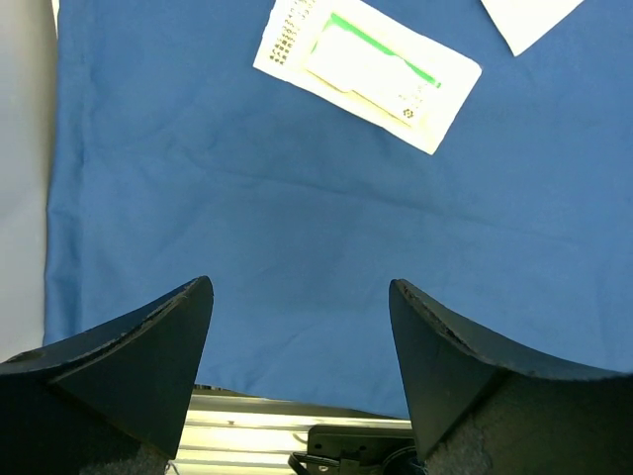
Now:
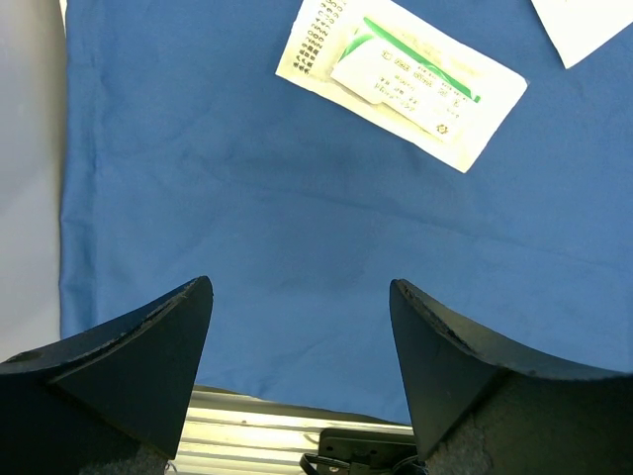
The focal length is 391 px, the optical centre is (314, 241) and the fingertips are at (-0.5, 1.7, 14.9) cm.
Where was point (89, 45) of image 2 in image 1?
[79, 42]
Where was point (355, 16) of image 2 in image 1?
[323, 13]
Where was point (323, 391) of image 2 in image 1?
[310, 384]
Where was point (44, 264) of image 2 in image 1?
[30, 254]
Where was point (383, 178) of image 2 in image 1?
[357, 163]
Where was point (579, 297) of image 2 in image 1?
[548, 274]
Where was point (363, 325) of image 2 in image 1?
[345, 311]
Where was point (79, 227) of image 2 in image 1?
[66, 218]
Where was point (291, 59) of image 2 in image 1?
[267, 53]
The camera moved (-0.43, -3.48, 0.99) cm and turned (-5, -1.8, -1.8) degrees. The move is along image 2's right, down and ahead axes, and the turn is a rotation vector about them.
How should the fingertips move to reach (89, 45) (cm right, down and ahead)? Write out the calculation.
In image 1: (79, 42)
Lens distortion: small
With the camera's turn undone = (79, 42) rotated by (5, 1.8, 1.8) degrees = (91, -6)
Disparity in y = -6 - 45 = -51 px
Pixels from centre = -6 - 241 = -247 px
Depth = (focal length * move down - pixels from centre * move ahead) / disparity = (391 * (-3.48) - (-247) * 0.99) / (-51) = (-1360.68 - (-244.53)) / (-51) = -1116.15 / (-51) = 21.9 cm
Right of the camera: about -12.8 cm
Down from the camera: about -11.2 cm
From the fingertips = (right, down, depth) - fingertips = (-12.8, -11.2, 21.9) - (-0.5, 1.7, 14.9) = (-12.3, -12.9, 7.0) cm
Between the fingers? no
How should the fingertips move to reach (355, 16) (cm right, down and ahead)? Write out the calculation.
In image 1: (323, 13)
Lens distortion: small
With the camera's turn undone = (323, 13) rotated by (5, 1.8, 1.8) degrees = (344, -35)
Disparity in y = -35 - 16 = -51 px
Pixels from centre = -35 - 241 = -276 px
Depth = (focal length * move down - pixels from centre * move ahead) / disparity = (391 * (-3.48) - (-276) * 0.99) / (-51) = (-1360.68 - (-273.24)) / (-51) = -1087.44 / (-51) = 21.3 cm
Right of the camera: about 2.3 cm
Down from the camera: about -12.4 cm
From the fingertips = (right, down, depth) - fingertips = (2.3, -12.4, 21.3) - (-0.5, 1.7, 14.9) = (2.8, -14.1, 6.4) cm
Between the fingers? no
